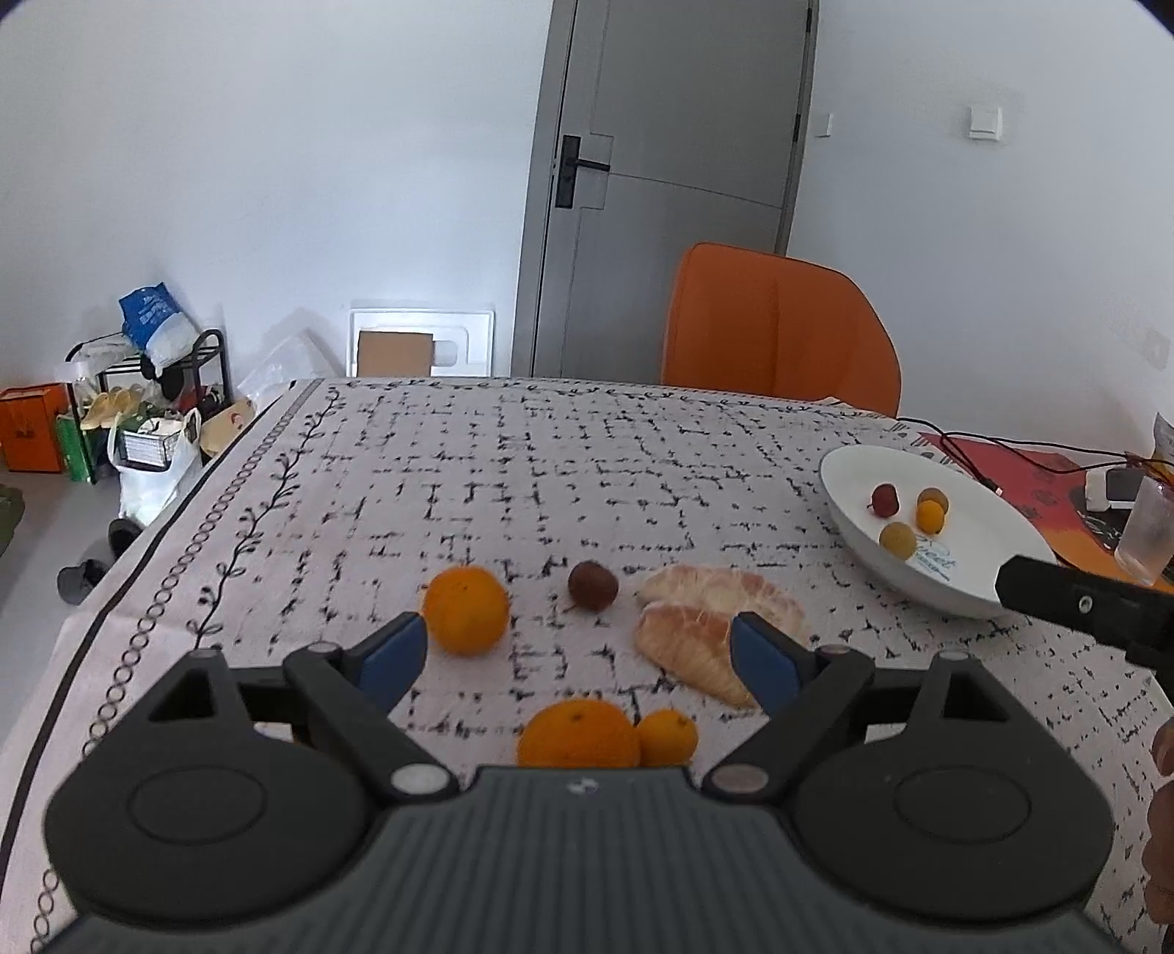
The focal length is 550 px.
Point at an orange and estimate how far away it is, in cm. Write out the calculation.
Pixel: (467, 604)
Edges: (465, 566), (465, 654)
Apparent size = 654 - 566 = 88 px
Actual size ≈ 3.8 cm
Distance from the camera = focal length · actual size / apparent size = 550 · 3.8 / 88 = 23.8 cm
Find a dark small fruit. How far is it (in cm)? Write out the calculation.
Pixel: (593, 584)
Edges: (569, 575), (615, 598)
Apparent size = √((615 - 569)² + (598 - 575)²) = 51 px
Actual size ≈ 2.5 cm
Distance from the camera = focal length · actual size / apparent size = 550 · 2.5 / 51 = 27.0 cm
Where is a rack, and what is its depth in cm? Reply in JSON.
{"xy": [210, 346], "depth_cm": 147.7}
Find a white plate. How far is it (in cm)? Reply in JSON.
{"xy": [976, 558], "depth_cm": 33.6}
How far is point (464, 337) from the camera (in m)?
1.65
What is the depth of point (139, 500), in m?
1.22
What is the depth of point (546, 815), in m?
0.05
